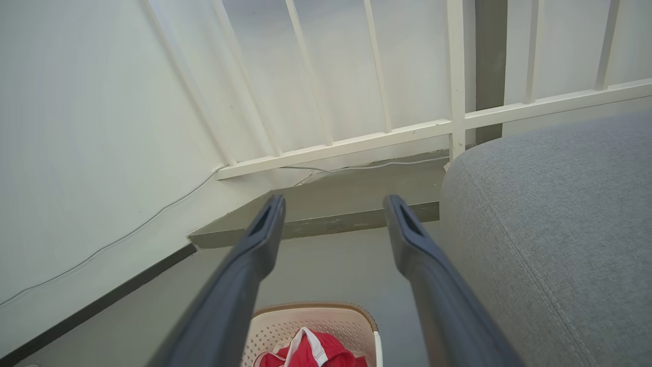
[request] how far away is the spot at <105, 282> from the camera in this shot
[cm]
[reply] The camera is 81.9 cm from the spot at <105, 282>.
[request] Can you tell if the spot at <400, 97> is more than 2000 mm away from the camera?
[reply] no
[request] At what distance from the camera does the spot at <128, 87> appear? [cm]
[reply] That's 72.4 cm.
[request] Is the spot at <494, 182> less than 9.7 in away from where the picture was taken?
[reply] no
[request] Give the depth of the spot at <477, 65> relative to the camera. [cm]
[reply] The spot at <477, 65> sits about 82.4 cm away.
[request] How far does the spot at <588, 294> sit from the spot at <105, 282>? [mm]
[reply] Close to 1179 mm.
